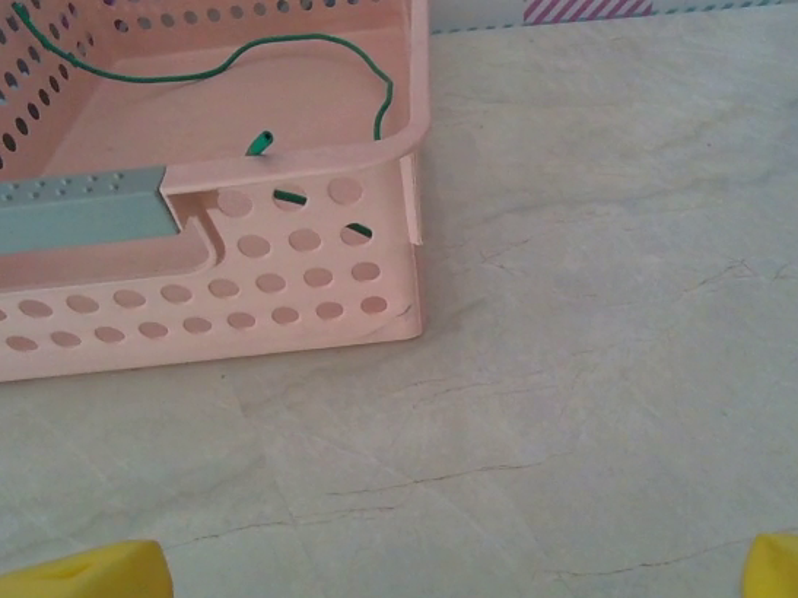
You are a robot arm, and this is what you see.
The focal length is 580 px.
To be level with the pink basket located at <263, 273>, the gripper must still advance 0.09 m.
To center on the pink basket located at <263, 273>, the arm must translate left.
